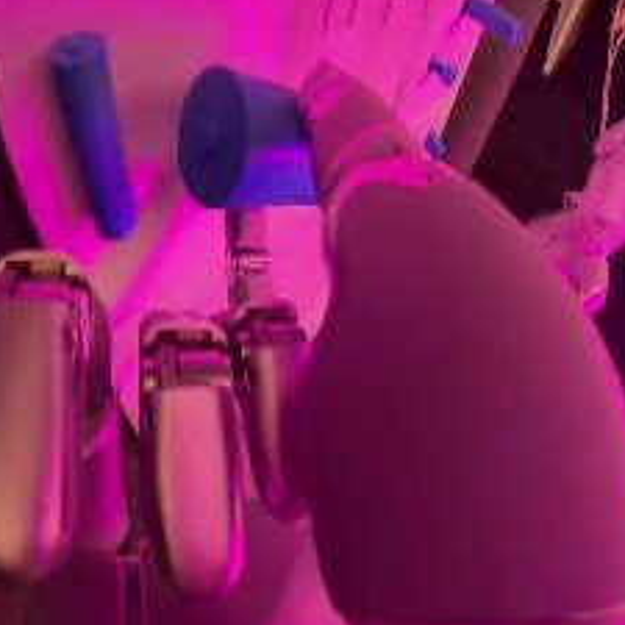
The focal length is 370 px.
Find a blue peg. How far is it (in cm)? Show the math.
Position in the image: (93, 131)
Edges: (74, 34), (109, 236)
Span in pixels = sqrt((109 - 74)^2 + (236 - 34)^2) = 205 px
True span ≈ 4.7 cm
Depth = focal length * true span / span in pixels = 370 * 4.7 / 205 = 8.5 cm
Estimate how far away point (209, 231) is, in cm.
16.6
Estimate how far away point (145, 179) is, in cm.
12.0
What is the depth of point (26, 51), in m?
0.065
